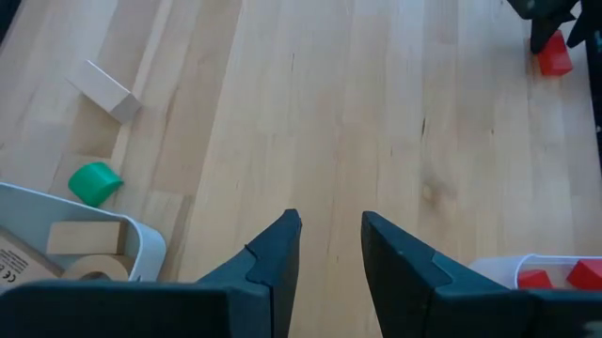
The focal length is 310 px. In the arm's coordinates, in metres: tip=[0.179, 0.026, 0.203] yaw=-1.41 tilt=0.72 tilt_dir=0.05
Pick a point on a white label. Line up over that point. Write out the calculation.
White label: pixel (11, 266)
Where the gripper would land: (294, 265)
Error right in the picture: about -0.244 m
Error up in the picture: about -0.004 m
Picture right, in the arm's axes = (cos(yaw), sin(yaw)) = (cos(-1.41), sin(-1.41)) = (0.160, -0.987)
Picture up, in the arm's axes = (-sin(yaw), cos(yaw)) = (0.987, 0.160)
Move = error right * picture right + error up * picture up = -0.244 * (0.160, -0.987) + (-0.004) * (0.987, 0.160) = (-0.043, 0.240) m
Target = tip + move = (0.179, 0.026) + (-0.043, 0.240) = (0.136, 0.266) m
Distance to move = sqrt((-0.043)^2 + 0.240^2) = 0.244 m
Lined up before the move (within 0.02 m)? 0.244 >= 0.02, so no
